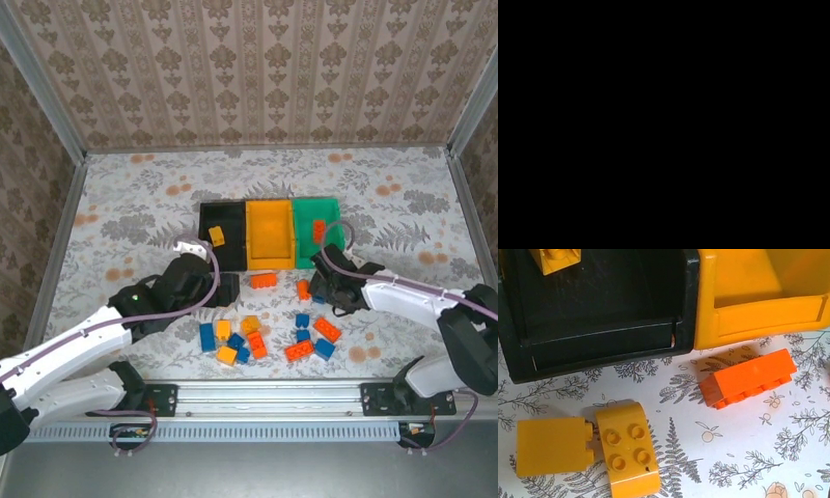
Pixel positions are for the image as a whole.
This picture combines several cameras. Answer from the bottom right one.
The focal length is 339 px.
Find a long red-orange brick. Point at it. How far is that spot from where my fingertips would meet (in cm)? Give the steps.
Where the fingertips would meet: at (660, 489), depth: about 9.4 cm
Long red-orange brick: at (747, 377), depth: about 23.6 cm
Forward = object depth - fingertip depth = 23.6 - 9.4 = 14.2 cm
Right of the fingertips: about 6.3 cm
Down from the fingertips: about -2.7 cm
Straight-line distance = sqrt(forward^2 + right^2 + down^2) = sqrt(14.2^2 + 6.3^2 + (-2.7)^2) = 15.8 cm
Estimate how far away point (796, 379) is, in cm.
28.0
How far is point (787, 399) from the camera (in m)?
0.272
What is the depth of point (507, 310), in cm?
18.0
